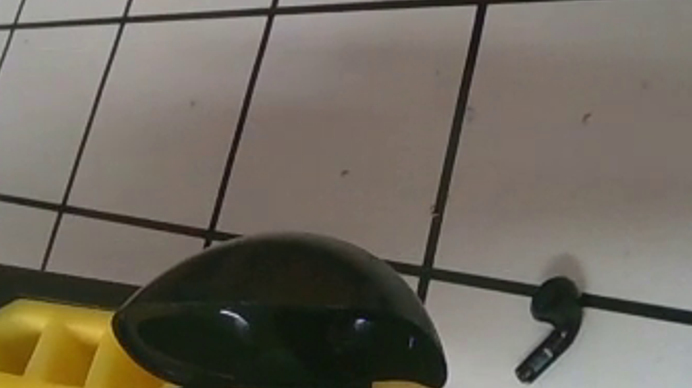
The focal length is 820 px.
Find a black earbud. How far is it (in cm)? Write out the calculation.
Position in the image: (557, 303)
Opposite edges: (543, 372), (564, 278)
Apparent size = √((564 − 543)² + (372 − 278)²) = 96 px
Real size ≈ 2.8 cm
Depth = focal length × real size ÷ apparent size = 820 × 2.8 ÷ 96 = 23.9 cm
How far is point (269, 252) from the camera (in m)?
0.110
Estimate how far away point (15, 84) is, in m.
0.459
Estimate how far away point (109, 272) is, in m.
0.360
